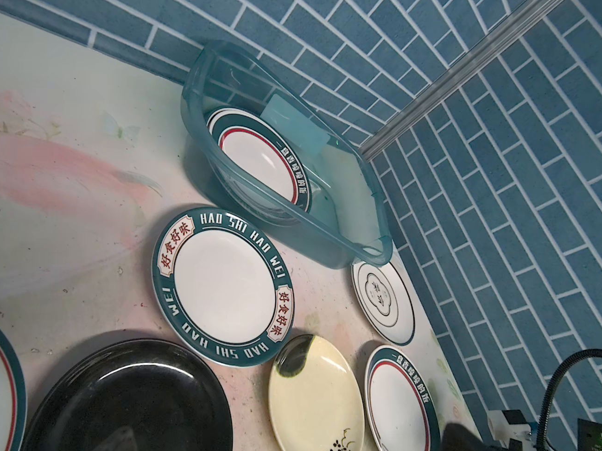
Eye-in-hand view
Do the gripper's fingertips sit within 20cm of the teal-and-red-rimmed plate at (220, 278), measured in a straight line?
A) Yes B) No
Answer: B
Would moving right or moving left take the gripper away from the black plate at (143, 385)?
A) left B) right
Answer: B
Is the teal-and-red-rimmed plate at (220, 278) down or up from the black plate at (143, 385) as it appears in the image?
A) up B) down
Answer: A
